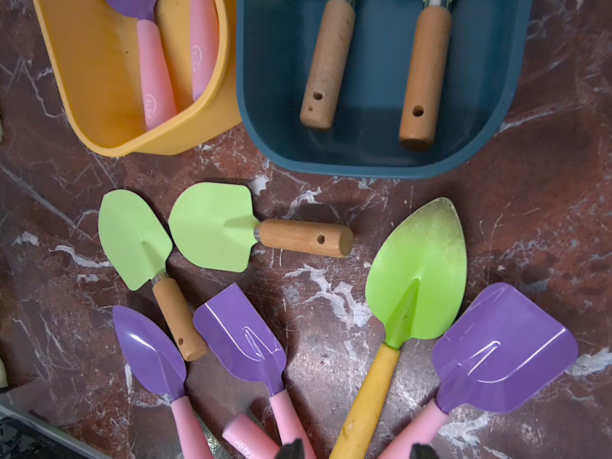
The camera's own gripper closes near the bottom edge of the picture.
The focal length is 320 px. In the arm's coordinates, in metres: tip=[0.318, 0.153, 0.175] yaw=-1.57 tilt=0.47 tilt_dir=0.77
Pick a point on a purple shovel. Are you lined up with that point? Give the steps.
Purple shovel: at (151, 353)
Going straight down, the gripper lands at: (428, 315)
Gap right in the image ≈ -0.287 m
Gap up in the image ≈ -0.064 m
Image right, in the arm's axes = (cos(yaw), sin(yaw)) = (cos(-1.57), sin(-1.57)) = (0.001, -1.000)
Image up, in the arm's axes = (-sin(yaw), cos(yaw)) = (1.000, 0.001)
Move = gap right × image right + gap up × image up = -0.287 × (0.001, -1.000) + (-0.064) × (1.000, 0.001) = (-0.064, 0.287) m
Target = tip + move = (0.318, 0.153) + (-0.064, 0.287) = (0.254, 0.440) m
Distance to move = √((-0.064)² + 0.287²) = 0.294 m
Lined up (within 0.02 m)? 0.294 ≥ 0.02, so no
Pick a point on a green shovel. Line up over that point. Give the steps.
Green shovel: at (418, 275)
Going straight down, the gripper lands at: (428, 315)
Gap right in the image ≈ -0.009 m
Gap up in the image ≈ 0.028 m
Image right, in the arm's axes = (cos(yaw), sin(yaw)) = (cos(-1.57), sin(-1.57)) = (0.001, -1.000)
Image up, in the arm's axes = (-sin(yaw), cos(yaw)) = (1.000, 0.001)
Move = gap right × image right + gap up × image up = -0.009 × (0.001, -1.000) + 0.028 × (1.000, 0.001) = (0.028, 0.009) m
Target = tip + move = (0.318, 0.153) + (0.028, 0.009) = (0.346, 0.162) m
Distance to move = √(0.028² + 0.009²) = 0.029 m
Lined up before moving (within 0.02 m)? 0.029 ≥ 0.02, so no
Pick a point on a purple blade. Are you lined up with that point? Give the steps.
Purple blade: at (238, 335)
Going straight down, the gripper lands at: (428, 315)
Gap right in the image ≈ -0.171 m
Gap up in the image ≈ -0.031 m
Image right, in the arm's axes = (cos(yaw), sin(yaw)) = (cos(-1.57), sin(-1.57)) = (0.001, -1.000)
Image up, in the arm's axes = (-sin(yaw), cos(yaw)) = (1.000, 0.001)
Move = gap right × image right + gap up × image up = -0.171 × (0.001, -1.000) + (-0.031) × (1.000, 0.001) = (-0.031, 0.171) m
Target = tip + move = (0.318, 0.153) + (-0.031, 0.171) = (0.287, 0.324) m
Distance to move = √((-0.031)² + 0.171²) = 0.174 m
Lined up (within 0.02 m)? 0.174 ≥ 0.02, so no
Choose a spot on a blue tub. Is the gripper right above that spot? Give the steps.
Blue tub: at (280, 9)
Going straight down, the gripper lands at: (428, 315)
Gap right in the image ≈ -0.108 m
Gap up in the image ≈ 0.206 m
Image right, in the arm's axes = (cos(yaw), sin(yaw)) = (cos(-1.57), sin(-1.57)) = (0.001, -1.000)
Image up, in the arm's axes = (-sin(yaw), cos(yaw)) = (1.000, 0.001)
Move = gap right × image right + gap up × image up = -0.108 × (0.001, -1.000) + 0.206 × (1.000, 0.001) = (0.206, 0.108) m
Target = tip + move = (0.318, 0.153) + (0.206, 0.108) = (0.524, 0.261) m
Distance to move = √(0.206² + 0.108²) = 0.233 m
Lined up (within 0.02 m)? 0.233 ≥ 0.02, so no
